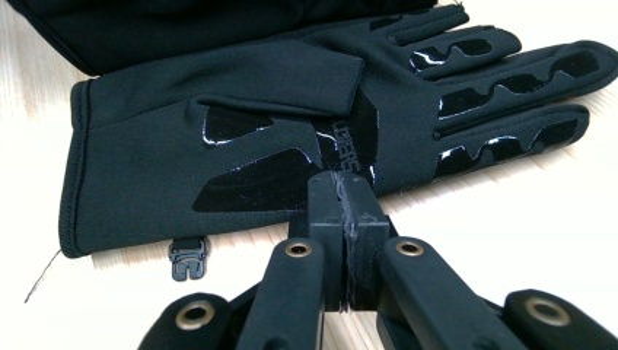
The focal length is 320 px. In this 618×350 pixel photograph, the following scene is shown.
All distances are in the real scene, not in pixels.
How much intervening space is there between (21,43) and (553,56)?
0.287 meters

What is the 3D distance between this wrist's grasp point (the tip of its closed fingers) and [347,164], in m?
0.019

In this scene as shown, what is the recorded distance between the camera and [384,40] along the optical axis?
0.527 feet

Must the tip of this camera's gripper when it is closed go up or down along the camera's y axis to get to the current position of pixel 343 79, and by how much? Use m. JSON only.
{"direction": "up", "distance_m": 0.051}

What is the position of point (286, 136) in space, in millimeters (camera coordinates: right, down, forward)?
(-9, -16, 136)

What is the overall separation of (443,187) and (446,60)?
0.203ft

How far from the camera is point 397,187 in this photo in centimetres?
12.2

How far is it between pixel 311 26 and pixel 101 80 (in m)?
0.114

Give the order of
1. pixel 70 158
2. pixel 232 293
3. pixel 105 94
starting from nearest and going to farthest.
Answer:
pixel 232 293 → pixel 70 158 → pixel 105 94

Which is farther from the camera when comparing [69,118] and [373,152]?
[69,118]

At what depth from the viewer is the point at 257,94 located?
0.487ft

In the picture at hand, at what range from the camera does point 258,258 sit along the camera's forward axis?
116mm

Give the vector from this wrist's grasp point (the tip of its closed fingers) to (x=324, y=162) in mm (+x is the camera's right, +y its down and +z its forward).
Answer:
(-2, -11, 15)

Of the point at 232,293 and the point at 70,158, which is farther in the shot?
the point at 70,158

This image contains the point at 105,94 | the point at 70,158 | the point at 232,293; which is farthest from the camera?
the point at 105,94

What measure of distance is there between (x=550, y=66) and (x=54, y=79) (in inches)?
9.78

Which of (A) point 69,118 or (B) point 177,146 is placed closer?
(B) point 177,146

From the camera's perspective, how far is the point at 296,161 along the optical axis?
129mm

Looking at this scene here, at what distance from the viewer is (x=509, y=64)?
141mm

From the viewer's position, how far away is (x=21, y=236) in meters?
0.133

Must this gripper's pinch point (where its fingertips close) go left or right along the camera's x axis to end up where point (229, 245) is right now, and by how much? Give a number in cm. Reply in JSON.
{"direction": "left", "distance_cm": 3.9}

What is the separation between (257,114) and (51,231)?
0.100 m

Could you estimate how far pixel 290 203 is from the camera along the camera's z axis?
0.390 feet

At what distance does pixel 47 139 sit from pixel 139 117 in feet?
0.175

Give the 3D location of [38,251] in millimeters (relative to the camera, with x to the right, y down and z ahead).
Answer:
(-111, 32, 130)

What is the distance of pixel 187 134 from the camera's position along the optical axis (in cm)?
13.8

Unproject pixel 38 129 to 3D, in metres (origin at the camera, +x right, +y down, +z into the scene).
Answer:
(-0.137, -0.023, 0.159)
